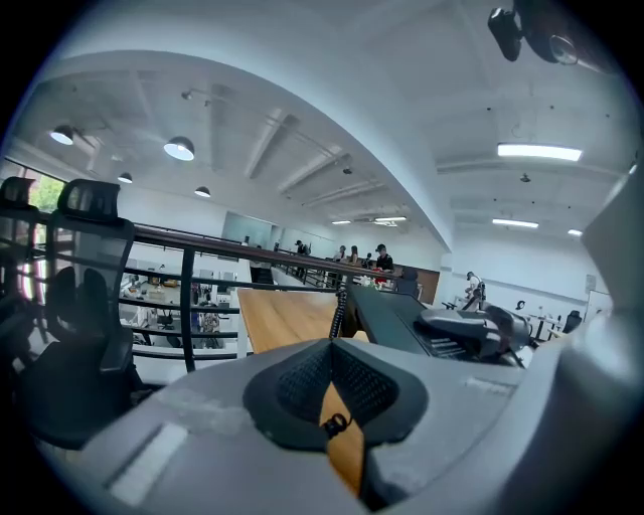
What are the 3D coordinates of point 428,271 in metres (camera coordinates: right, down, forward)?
(3.866, 0.388, 5.033)

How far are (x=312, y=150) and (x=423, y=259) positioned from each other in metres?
5.161

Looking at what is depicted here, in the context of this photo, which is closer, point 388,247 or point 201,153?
point 201,153

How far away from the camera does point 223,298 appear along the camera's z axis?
18.944 ft

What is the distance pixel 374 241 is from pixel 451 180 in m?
3.750

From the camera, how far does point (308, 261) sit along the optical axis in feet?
3.640

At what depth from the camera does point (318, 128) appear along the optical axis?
3.800 feet

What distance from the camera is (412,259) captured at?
534.8 centimetres

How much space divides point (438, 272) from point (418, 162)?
13.703 feet

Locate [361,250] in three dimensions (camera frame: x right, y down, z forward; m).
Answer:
(1.645, -0.427, 6.565)

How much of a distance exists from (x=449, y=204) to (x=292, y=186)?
5430 millimetres

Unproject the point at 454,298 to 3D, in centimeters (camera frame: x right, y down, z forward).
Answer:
(435.4, 126.1, 411.9)

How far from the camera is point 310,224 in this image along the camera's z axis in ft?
22.304

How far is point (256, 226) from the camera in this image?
624.3cm

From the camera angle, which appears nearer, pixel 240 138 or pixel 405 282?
pixel 405 282

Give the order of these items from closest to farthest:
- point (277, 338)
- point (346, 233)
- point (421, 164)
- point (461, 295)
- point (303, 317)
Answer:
point (277, 338) → point (303, 317) → point (421, 164) → point (461, 295) → point (346, 233)

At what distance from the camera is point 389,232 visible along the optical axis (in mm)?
5967

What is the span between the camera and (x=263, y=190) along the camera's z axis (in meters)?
5.936

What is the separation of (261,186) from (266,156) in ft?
6.754

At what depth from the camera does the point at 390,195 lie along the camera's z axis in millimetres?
4443

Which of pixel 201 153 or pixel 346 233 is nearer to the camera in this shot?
pixel 201 153

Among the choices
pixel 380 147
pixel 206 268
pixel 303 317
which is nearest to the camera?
pixel 303 317

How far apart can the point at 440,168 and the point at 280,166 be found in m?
4.565
